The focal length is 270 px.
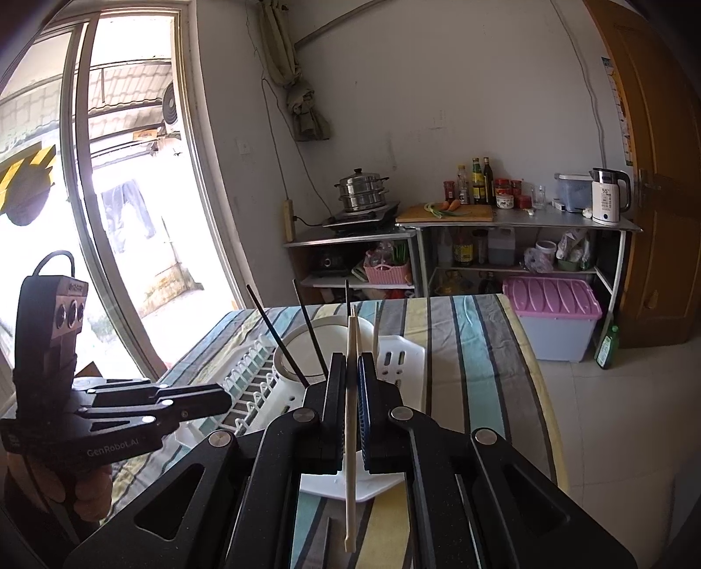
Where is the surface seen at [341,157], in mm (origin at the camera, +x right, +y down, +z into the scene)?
(-36, -762, 1374)

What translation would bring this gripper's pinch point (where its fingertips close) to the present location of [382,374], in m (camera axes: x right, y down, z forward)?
(0.045, 0.073, 0.228)

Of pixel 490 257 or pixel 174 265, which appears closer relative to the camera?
pixel 490 257

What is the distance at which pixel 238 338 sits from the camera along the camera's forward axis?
53.8 centimetres

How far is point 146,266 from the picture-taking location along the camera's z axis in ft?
7.186

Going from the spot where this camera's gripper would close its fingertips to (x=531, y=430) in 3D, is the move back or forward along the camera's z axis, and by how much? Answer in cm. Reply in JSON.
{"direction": "forward", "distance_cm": 8.7}

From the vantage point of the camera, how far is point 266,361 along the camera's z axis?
0.441 meters

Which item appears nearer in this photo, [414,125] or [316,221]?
[414,125]

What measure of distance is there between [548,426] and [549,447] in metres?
0.028

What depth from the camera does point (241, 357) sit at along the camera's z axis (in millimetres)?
457

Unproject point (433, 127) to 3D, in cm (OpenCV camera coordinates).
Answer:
(42.3, -82.8, 111.0)

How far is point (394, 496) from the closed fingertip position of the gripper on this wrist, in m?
0.178

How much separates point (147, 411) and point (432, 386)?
312mm

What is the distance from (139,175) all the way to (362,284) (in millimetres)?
2413

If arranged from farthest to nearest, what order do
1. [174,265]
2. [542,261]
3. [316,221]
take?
[174,265], [316,221], [542,261]

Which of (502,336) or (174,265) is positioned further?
(174,265)

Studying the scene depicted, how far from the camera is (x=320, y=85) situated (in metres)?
1.189

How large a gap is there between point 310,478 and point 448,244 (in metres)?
1.205

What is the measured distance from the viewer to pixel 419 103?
1074mm

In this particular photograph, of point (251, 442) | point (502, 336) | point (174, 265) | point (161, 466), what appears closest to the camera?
point (251, 442)

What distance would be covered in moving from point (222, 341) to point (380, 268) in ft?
2.571

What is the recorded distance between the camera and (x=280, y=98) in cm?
114.4

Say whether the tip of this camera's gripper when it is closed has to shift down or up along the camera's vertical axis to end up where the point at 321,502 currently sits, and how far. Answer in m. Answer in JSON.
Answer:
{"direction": "down", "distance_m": 0.170}

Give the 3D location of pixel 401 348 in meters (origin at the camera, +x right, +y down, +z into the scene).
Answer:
(0.078, 0.081, 0.390)

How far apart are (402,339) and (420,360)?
56 mm

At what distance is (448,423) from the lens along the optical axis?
26.5cm

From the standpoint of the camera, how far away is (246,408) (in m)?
0.345
